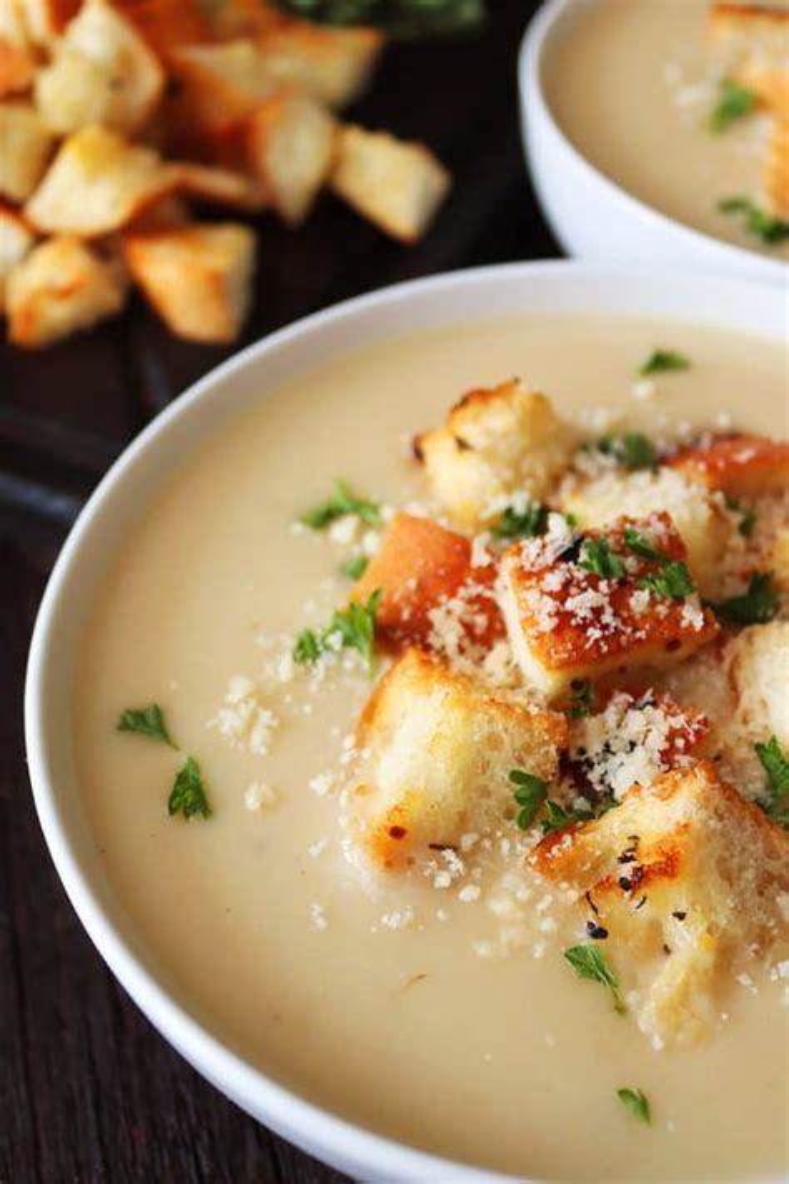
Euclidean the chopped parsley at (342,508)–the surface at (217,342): 10 centimeters
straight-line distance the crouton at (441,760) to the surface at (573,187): 14 centimeters
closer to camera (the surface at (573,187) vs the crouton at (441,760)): The crouton at (441,760)
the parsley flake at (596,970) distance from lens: 27 centimeters
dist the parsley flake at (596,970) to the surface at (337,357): 11 centimeters
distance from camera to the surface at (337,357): 35 centimeters
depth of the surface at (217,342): 42 centimeters
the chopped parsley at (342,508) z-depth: 33 centimeters
